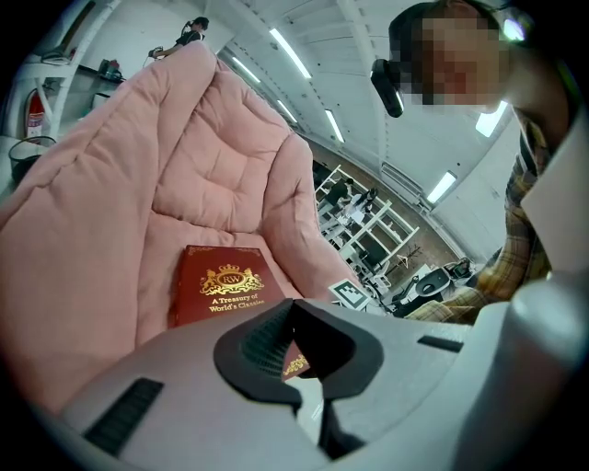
<question>Is the point at (393,206) nearer the camera than the point at (293,200), or is it the reverse?</question>
<answer>the point at (293,200)</answer>
<question>what is distance of the point at (309,119) to the camera</question>
<answer>418.4 centimeters</answer>
<question>Estimate the distance between the camera and the point at (292,191).</question>
<answer>53.1 centimeters</answer>
<question>the depth at the point at (420,190)?</question>
<answer>273.5 centimeters</answer>
<question>What is the depth value of the point at (216,234)?</question>
<answer>38.4 centimeters</answer>
<question>Distance between the point at (216,234) and the point at (420,190) please</question>
<answer>431.4 centimeters</answer>
